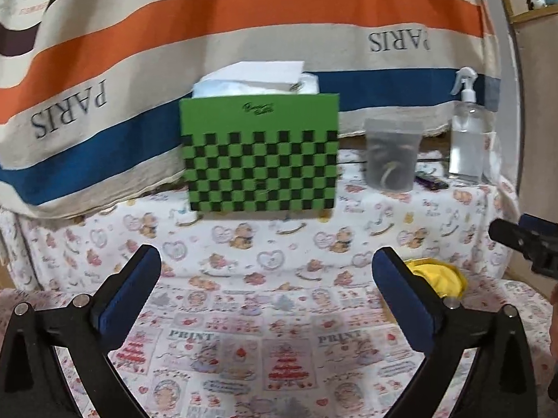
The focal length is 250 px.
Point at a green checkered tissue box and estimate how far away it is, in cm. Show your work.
Pixel: (260, 163)
Opposite edges: (183, 154), (337, 154)
Span in pixels = 337 - 183 = 154 px
True span ≈ 17.4 cm
Depth = focal length × true span / span in pixels = 250 × 17.4 / 154 = 28.2 cm
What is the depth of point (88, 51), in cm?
24.2
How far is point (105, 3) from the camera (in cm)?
23.0
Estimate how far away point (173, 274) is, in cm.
33.3
